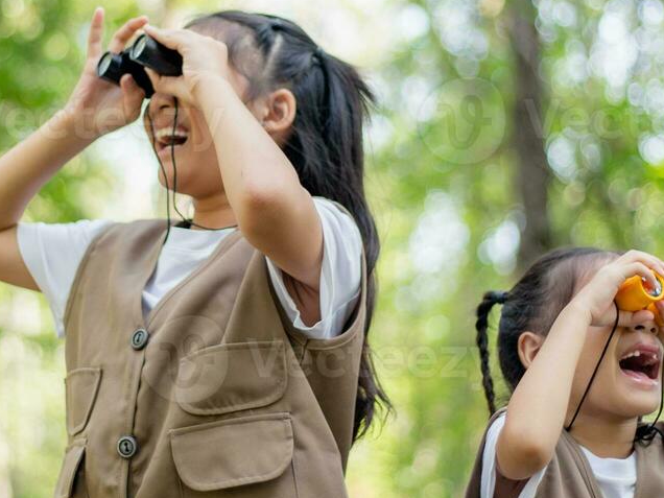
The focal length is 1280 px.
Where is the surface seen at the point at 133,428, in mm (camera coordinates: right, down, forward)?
(-329, 296, 2124)

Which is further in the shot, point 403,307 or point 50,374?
point 50,374

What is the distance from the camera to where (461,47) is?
34.3 feet

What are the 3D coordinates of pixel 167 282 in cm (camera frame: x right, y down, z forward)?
(-29, 6, 227)

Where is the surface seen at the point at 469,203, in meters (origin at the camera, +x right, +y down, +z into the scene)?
(1.16, -0.40, 10.96)

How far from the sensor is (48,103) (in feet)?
19.0

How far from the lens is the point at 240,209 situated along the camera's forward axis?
193 cm

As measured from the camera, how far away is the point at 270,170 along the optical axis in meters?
1.93

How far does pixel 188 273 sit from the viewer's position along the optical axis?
226 centimetres

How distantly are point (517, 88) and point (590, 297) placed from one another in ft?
15.9

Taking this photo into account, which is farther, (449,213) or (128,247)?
(449,213)

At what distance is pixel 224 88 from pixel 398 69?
31.4 ft

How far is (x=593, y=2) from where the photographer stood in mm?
8487

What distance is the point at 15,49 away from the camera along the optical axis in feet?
19.1

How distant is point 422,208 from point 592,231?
12.6ft

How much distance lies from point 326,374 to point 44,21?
4400 millimetres

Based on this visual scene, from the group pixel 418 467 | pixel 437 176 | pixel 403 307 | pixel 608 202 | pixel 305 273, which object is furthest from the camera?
pixel 403 307

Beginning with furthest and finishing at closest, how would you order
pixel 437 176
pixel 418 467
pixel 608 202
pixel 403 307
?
pixel 403 307, pixel 418 467, pixel 437 176, pixel 608 202

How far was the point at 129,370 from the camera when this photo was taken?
2.15 metres

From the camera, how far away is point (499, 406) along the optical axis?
2.93 metres

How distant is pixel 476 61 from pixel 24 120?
4.94 meters

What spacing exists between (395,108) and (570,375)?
9837mm

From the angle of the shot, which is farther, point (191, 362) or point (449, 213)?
point (449, 213)
